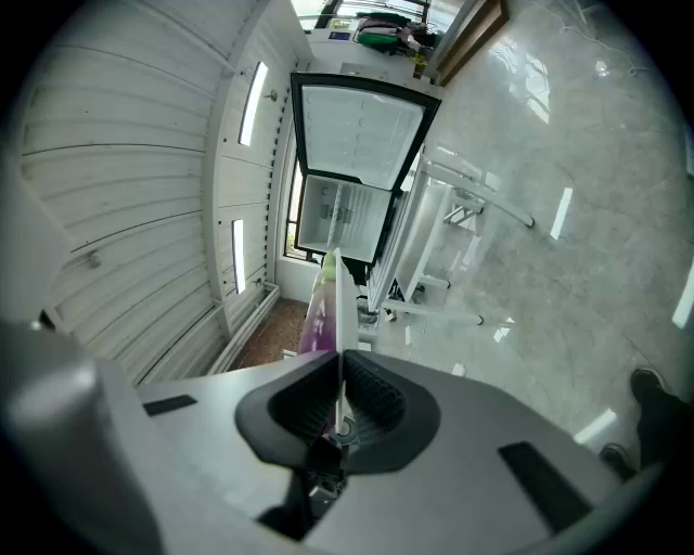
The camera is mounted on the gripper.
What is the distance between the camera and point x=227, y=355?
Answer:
2.256 meters
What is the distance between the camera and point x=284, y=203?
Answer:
3.464 meters
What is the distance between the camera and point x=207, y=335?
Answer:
2.155 meters
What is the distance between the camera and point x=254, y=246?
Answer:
3.239 meters
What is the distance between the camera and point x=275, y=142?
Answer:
2.710 meters
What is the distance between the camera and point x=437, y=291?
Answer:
1.505 meters
